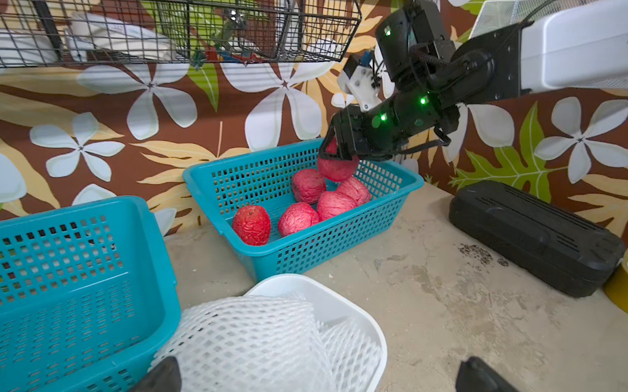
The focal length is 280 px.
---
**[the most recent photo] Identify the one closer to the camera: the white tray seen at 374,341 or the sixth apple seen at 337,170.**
the white tray

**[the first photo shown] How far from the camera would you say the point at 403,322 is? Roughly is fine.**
15 in

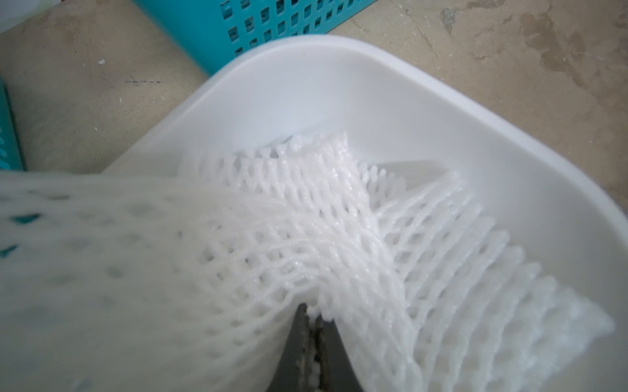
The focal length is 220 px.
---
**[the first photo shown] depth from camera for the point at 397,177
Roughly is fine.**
21 in

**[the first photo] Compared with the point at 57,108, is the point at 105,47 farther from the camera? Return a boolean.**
false

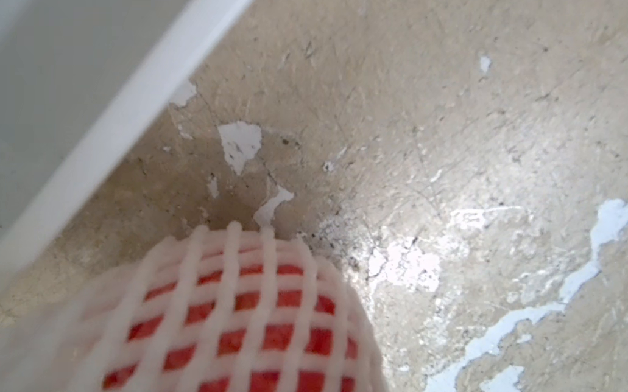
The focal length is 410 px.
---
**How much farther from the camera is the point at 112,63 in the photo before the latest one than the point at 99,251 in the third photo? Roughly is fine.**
2 in

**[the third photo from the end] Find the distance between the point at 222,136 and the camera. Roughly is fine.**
21 in

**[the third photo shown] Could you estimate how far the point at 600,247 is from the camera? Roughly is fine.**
6 in

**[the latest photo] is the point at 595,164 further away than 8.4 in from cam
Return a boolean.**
false

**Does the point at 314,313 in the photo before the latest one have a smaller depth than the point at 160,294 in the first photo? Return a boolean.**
true

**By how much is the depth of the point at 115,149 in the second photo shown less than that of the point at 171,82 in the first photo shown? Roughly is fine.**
11 in

